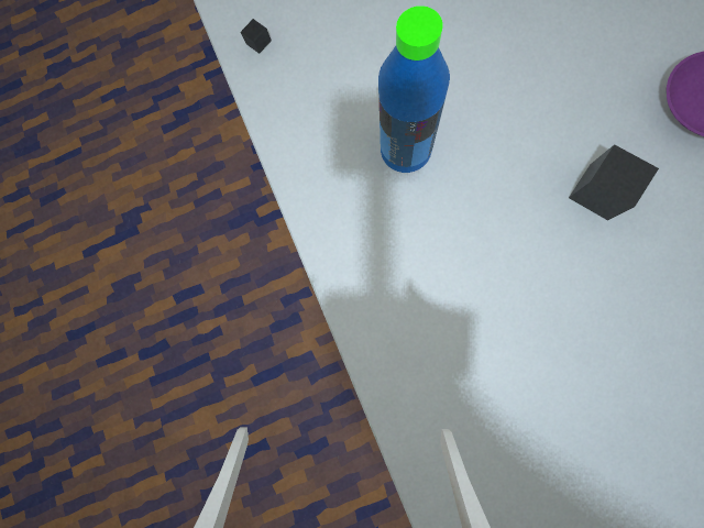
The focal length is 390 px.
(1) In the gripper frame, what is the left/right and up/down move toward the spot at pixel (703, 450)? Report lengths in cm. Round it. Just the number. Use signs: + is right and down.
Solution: (32, 18)
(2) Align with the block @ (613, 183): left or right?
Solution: right
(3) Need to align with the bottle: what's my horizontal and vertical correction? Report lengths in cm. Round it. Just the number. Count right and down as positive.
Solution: (5, -11)
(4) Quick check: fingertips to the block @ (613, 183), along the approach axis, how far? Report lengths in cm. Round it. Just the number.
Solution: 25
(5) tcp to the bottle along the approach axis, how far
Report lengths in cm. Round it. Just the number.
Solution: 21
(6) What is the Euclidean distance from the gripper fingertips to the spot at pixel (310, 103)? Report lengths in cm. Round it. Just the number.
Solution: 40
